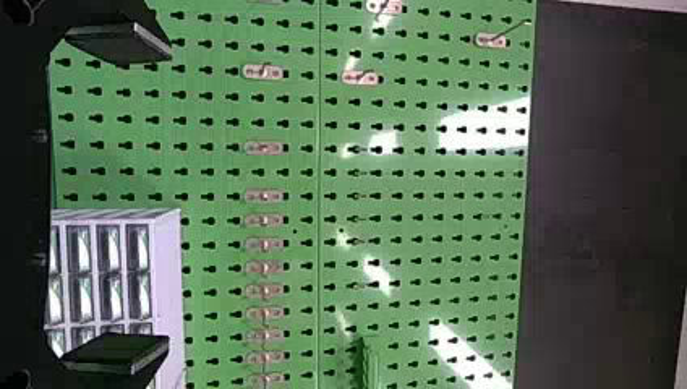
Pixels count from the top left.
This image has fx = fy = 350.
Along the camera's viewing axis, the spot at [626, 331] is 40.1 inches out.
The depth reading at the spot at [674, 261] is 39.9 inches.
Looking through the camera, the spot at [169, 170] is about 27.0 inches away.
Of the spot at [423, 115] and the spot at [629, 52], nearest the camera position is the spot at [423, 115].
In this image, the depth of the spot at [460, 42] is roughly 30.2 inches.
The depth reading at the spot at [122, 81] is 25.8 inches.
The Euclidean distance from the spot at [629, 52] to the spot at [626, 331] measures 31.0 inches.
